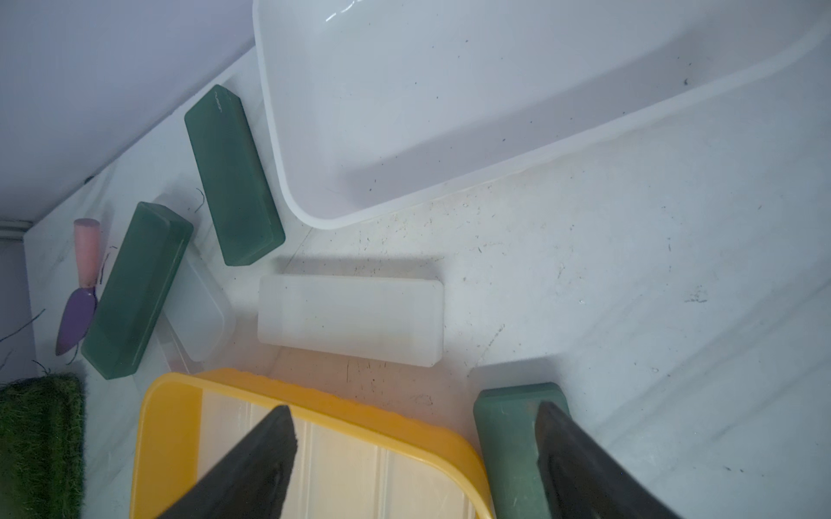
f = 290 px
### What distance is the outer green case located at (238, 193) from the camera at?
Looks like 0.328 m.

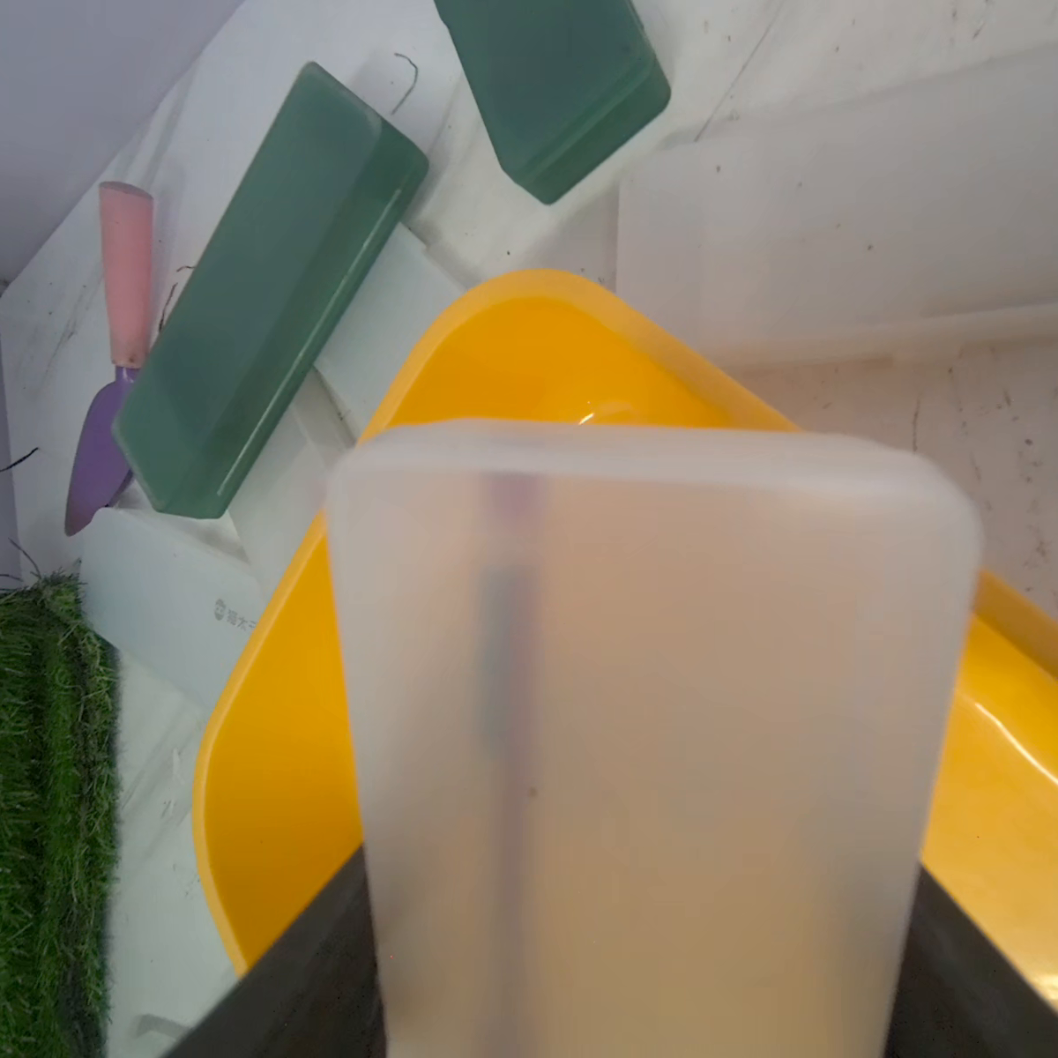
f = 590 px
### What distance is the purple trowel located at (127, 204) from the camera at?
Looks like 0.353 m.

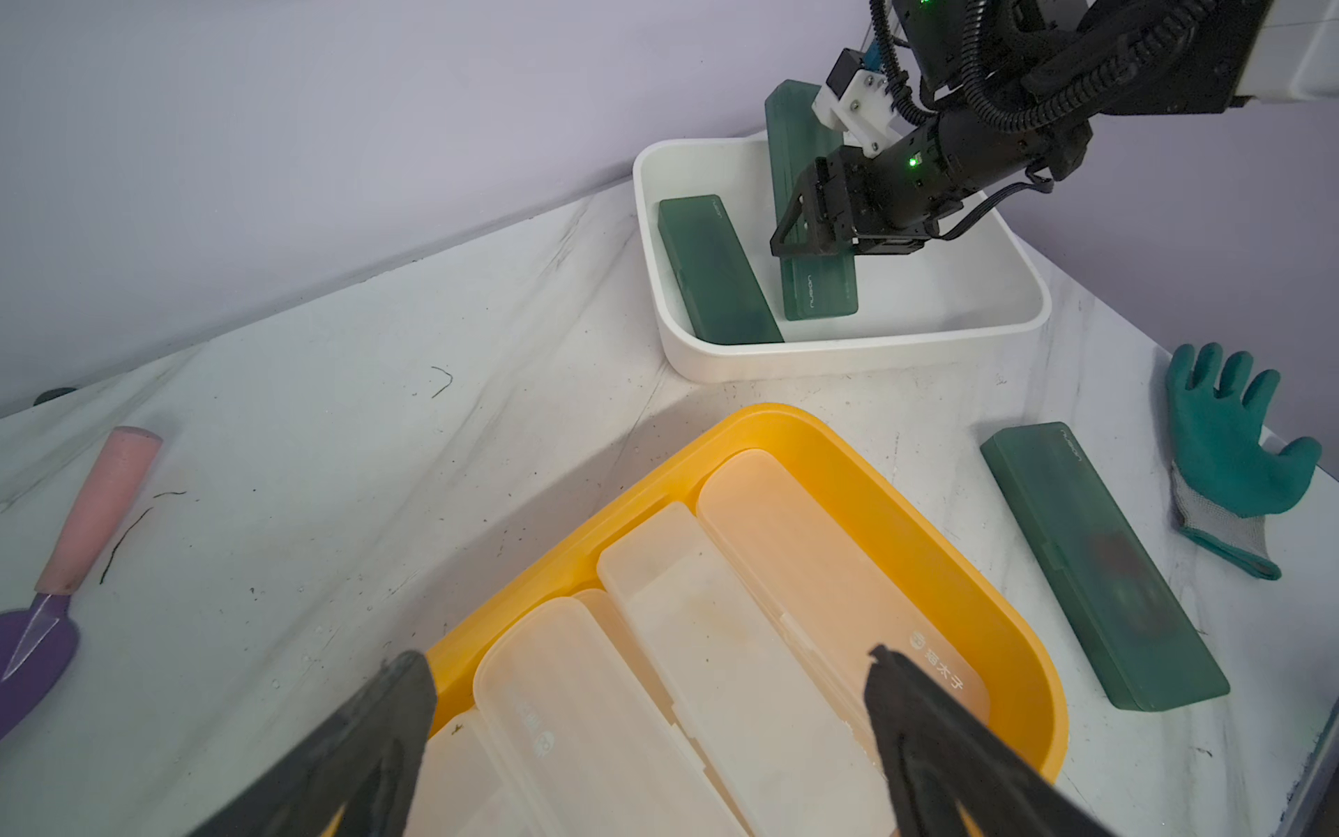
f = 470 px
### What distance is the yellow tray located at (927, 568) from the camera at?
Looks like 0.305 m.

